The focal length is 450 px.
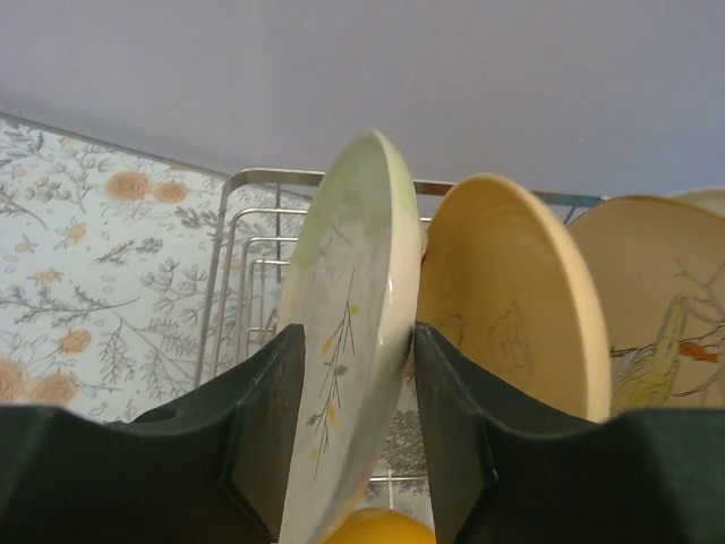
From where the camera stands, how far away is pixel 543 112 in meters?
0.358

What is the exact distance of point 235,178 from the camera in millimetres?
301

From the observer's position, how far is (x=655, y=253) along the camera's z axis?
266 mm

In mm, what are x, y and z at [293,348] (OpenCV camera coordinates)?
(-19, 20, 125)

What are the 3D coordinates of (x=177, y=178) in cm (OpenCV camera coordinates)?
(-18.4, -9.7, 43.8)

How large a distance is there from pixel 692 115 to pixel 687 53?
2.09 inches

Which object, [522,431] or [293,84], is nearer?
[522,431]

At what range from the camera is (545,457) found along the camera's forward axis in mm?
45

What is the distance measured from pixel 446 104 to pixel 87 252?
0.329m

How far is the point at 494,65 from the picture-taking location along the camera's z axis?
0.335 meters

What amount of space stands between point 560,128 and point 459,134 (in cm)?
8.2

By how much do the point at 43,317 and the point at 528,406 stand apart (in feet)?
1.246

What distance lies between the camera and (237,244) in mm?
408

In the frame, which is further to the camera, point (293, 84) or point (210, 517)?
point (293, 84)

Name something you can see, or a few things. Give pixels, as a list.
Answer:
- rack (244, 215)
- yellow plate (510, 295)
- floral plate (340, 283)

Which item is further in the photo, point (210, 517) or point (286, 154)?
point (286, 154)

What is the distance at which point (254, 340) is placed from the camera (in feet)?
1.180

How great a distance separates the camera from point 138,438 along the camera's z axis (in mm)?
43
